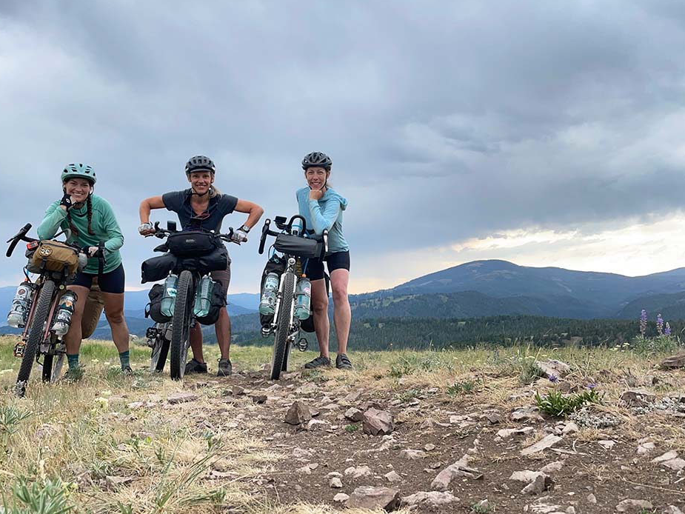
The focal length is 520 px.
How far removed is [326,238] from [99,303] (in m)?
3.74

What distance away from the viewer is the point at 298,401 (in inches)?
207

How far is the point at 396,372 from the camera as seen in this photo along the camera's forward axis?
6.96 metres

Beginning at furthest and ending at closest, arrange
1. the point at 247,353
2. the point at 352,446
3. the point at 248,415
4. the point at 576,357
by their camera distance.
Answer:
the point at 247,353 → the point at 576,357 → the point at 248,415 → the point at 352,446

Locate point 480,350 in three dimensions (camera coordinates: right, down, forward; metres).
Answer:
(2.51, 1.71, 9.53)

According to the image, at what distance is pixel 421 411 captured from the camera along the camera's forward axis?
16.8 ft

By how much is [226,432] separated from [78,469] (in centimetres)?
157

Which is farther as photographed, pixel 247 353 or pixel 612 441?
pixel 247 353

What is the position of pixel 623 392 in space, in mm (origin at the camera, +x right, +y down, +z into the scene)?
(2372, 1149, 4461)

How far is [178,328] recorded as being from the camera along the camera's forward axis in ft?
24.5

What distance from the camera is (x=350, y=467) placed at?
3690 mm

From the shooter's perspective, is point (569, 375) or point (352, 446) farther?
point (569, 375)

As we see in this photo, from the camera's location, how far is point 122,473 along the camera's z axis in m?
3.17

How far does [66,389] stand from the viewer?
20.1ft

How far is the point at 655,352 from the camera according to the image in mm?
7570

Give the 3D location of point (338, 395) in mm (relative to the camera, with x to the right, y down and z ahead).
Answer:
(-61, 1693, 6360)

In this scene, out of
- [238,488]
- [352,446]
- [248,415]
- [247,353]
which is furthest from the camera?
[247,353]

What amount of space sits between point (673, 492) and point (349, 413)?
9.55 ft

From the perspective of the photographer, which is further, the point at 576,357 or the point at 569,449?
the point at 576,357

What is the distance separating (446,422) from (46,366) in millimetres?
6052

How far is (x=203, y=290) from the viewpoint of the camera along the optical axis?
795 cm

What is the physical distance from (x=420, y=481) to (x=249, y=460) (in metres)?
1.24

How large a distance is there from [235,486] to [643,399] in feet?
10.9
